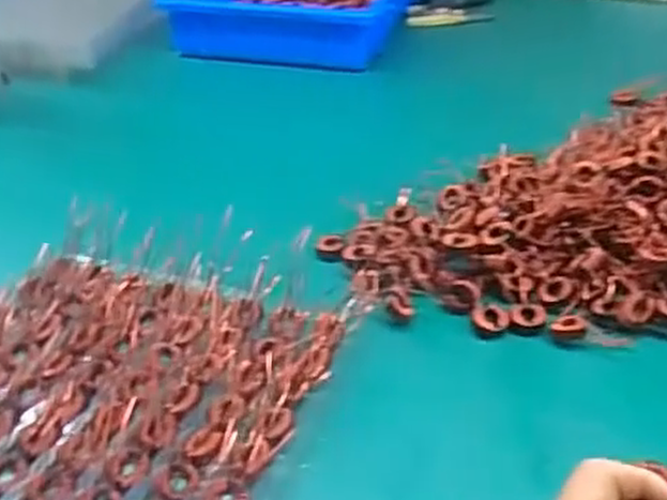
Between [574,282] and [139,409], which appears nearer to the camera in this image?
[139,409]

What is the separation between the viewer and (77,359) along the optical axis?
0.58 meters

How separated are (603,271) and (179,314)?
1.071 feet

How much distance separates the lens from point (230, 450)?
1.638 feet

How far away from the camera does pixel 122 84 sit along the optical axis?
45.71 inches

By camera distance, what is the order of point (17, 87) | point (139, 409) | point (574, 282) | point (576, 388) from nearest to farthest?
point (139, 409) → point (576, 388) → point (574, 282) → point (17, 87)

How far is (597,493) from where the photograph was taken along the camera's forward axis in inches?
13.58

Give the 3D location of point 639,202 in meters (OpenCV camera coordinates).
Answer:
(0.238, -0.035, 0.674)

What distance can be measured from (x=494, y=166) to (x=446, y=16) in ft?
1.55

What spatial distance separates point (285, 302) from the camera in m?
0.64

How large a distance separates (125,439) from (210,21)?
2.493 feet

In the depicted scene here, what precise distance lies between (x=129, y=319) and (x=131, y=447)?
129 mm

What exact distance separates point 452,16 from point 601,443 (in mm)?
797

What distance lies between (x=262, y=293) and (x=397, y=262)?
0.12 metres

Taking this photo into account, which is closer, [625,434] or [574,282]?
[625,434]

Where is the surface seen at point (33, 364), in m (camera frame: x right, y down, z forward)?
(-0.215, 0.082, 0.579)

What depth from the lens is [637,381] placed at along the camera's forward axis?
59.5 centimetres

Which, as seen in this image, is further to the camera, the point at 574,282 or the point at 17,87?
the point at 17,87

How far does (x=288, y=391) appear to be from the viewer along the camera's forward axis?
0.55 m

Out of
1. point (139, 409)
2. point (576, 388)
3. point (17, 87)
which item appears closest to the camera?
point (139, 409)

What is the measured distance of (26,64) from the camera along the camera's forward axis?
1133 millimetres

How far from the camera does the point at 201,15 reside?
44.92 inches

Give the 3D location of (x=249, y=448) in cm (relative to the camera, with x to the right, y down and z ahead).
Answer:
(-5.1, 12.2, 50.1)
